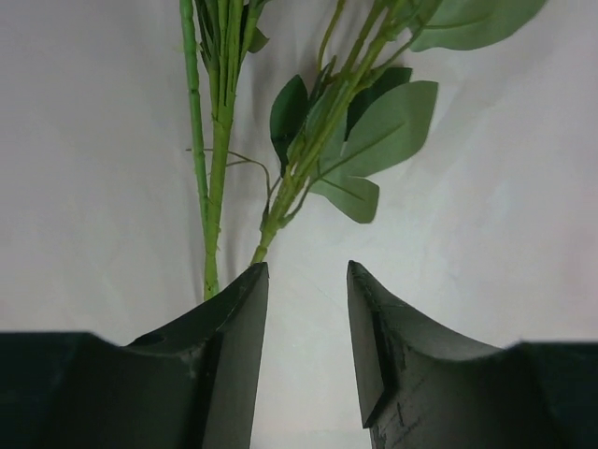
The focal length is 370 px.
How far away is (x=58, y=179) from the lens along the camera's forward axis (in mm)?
197

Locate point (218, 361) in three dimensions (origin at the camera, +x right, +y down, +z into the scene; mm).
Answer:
(-16, 26, 69)

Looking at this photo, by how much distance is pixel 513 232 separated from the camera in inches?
8.84

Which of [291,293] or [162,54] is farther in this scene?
[291,293]

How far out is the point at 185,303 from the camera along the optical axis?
23.9 cm

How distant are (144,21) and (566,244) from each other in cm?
27.0

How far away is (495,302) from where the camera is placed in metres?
0.250

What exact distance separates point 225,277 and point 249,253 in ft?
0.077

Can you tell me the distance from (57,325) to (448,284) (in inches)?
10.35

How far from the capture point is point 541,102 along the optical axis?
18.9 centimetres

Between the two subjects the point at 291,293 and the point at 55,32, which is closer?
the point at 55,32

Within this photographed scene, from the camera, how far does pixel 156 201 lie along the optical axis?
0.675 ft

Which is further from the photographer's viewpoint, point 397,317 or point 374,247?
point 374,247

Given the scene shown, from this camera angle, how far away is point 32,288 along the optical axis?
0.749 feet

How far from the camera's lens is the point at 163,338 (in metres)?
0.075

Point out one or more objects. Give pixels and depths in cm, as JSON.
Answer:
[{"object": "green stems", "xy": [216, 187], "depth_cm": 17.1}]

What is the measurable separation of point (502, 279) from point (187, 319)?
0.221m

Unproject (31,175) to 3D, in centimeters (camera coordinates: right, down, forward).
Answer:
(-14.8, -2.7, 19.6)
